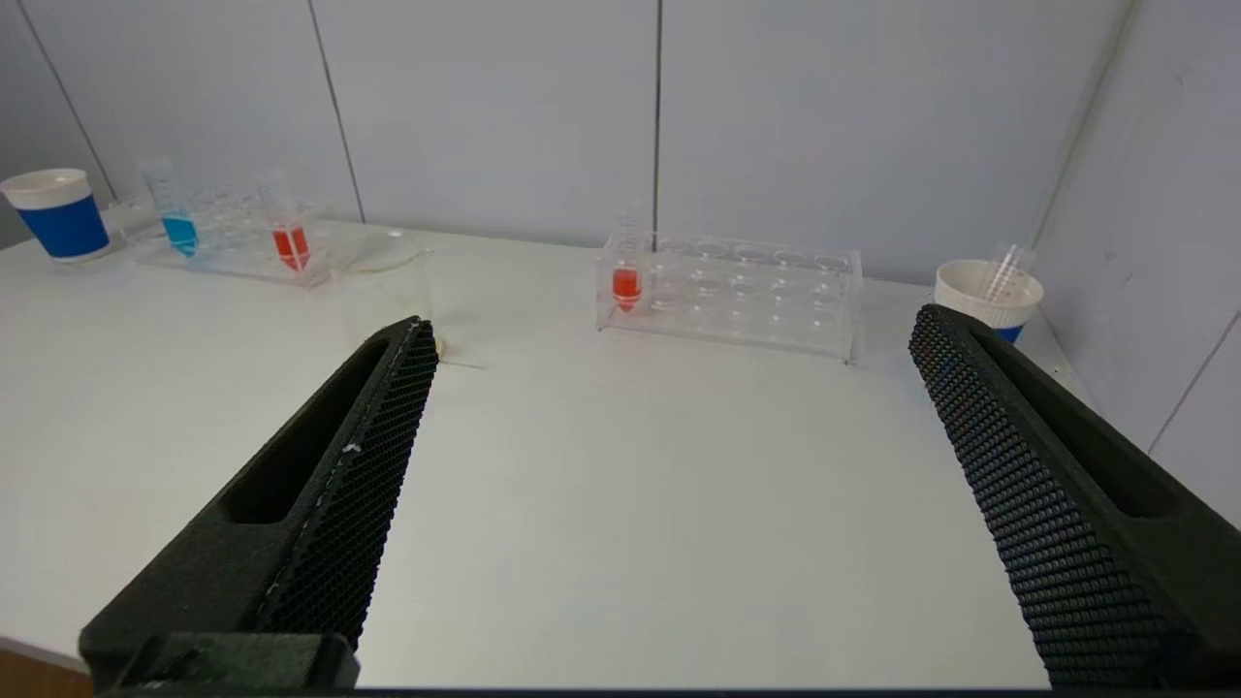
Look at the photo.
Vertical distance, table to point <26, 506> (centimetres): 0.0
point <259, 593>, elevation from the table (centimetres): 26.8
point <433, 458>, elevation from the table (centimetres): 0.0
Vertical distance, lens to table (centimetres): 32.9
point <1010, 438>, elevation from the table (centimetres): 26.5
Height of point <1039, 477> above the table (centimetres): 26.5
